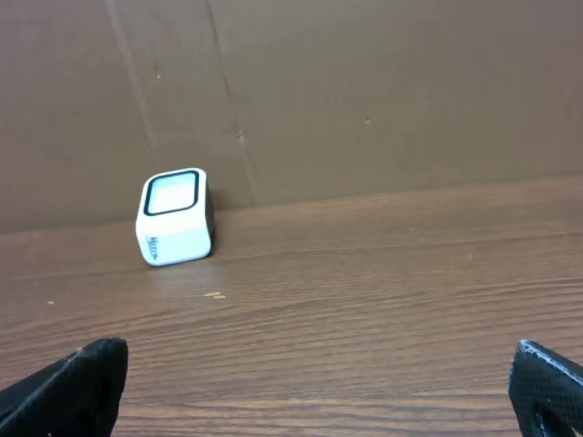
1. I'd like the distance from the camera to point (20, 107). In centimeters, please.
~65.4 cm.
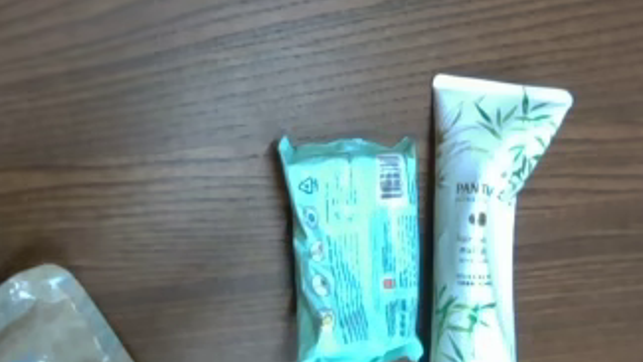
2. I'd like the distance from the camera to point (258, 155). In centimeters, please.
~36.1 cm.
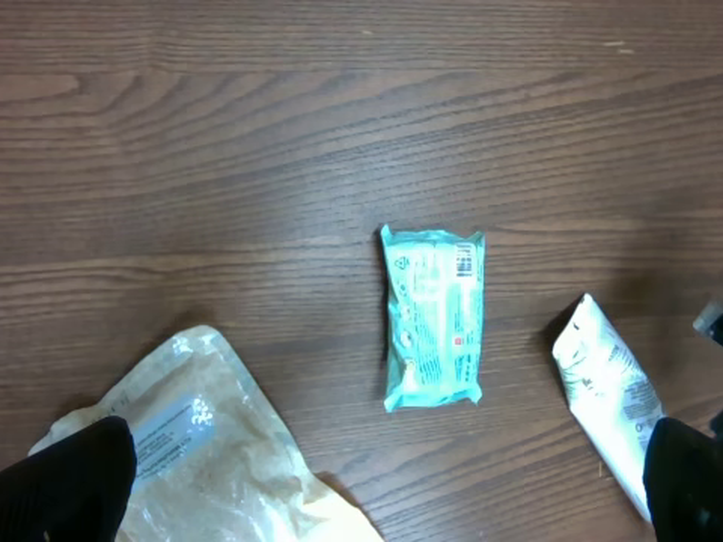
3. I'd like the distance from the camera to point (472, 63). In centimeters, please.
~37.3 cm.
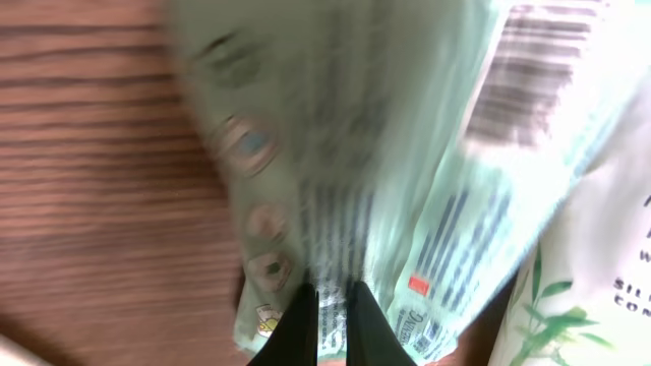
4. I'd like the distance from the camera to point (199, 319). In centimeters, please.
~12.2 cm.
